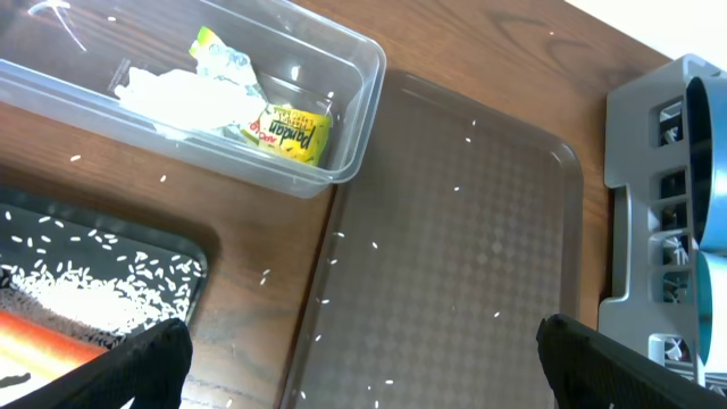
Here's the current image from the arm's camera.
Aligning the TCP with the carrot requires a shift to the left.
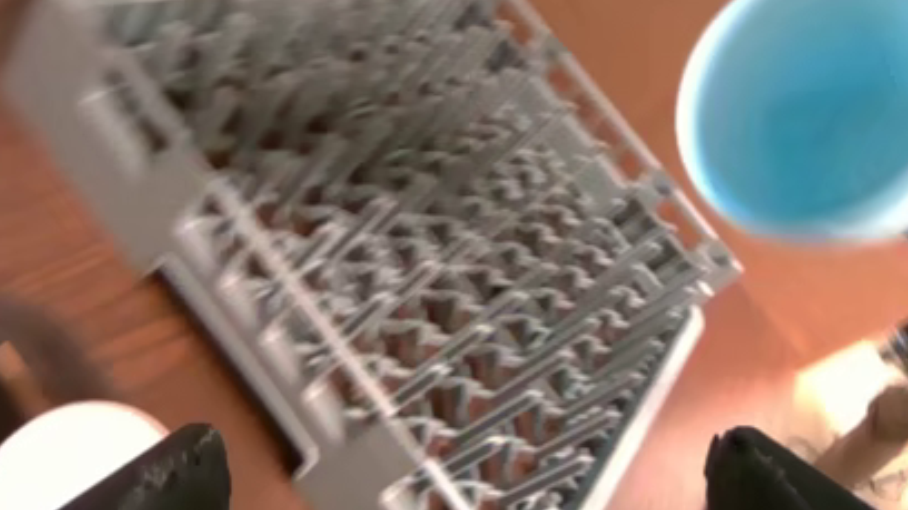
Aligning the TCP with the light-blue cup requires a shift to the right.
